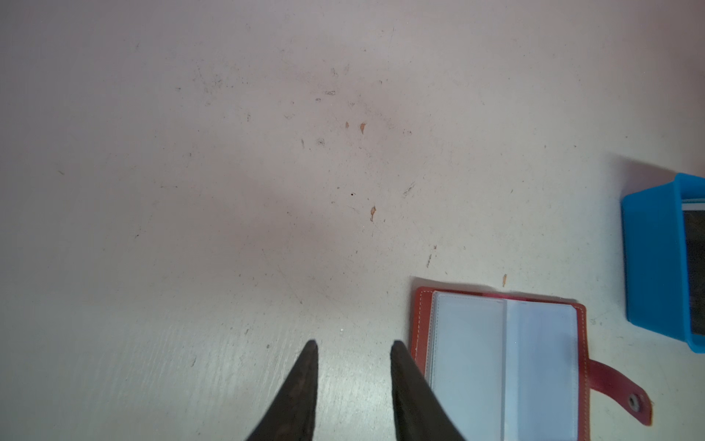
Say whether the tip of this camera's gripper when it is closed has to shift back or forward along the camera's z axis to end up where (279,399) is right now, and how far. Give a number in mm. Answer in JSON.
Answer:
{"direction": "back", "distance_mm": 28}

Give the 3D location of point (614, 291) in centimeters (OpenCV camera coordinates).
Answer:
(23.9, 6.4, 22.5)

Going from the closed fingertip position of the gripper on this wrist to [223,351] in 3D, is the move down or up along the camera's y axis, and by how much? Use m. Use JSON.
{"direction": "down", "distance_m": 0.029}

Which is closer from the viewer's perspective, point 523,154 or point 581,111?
point 523,154

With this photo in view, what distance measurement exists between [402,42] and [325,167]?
0.415 feet

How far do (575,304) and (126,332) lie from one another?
13.13 inches

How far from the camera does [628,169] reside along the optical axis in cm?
24.9

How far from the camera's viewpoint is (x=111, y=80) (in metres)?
0.162

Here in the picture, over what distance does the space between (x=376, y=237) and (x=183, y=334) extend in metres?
0.139

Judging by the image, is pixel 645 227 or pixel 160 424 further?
pixel 645 227

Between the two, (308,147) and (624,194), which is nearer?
(308,147)

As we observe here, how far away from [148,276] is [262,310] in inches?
2.83

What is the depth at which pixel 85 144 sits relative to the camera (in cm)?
15.5

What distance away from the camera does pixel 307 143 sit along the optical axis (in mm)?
184

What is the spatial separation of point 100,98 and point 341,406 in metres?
0.248

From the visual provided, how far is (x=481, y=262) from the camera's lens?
20.1 cm

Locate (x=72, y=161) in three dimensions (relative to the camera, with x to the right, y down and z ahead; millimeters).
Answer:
(-175, -32, 152)

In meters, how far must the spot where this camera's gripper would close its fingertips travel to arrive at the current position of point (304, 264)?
0.088

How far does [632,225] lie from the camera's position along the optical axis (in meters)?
0.229

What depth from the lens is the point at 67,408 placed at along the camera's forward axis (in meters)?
0.137

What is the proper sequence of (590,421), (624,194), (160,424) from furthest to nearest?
(624,194), (590,421), (160,424)

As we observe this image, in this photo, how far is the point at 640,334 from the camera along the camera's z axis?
22.5cm

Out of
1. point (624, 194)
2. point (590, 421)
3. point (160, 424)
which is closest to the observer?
point (160, 424)

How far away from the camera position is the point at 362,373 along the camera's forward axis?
17.2 cm

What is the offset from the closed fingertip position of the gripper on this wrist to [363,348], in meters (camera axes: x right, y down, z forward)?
(0.007, 0.036, 0.080)

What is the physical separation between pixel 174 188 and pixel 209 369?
110 mm

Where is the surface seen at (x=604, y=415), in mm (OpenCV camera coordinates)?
(209, 155, 206)
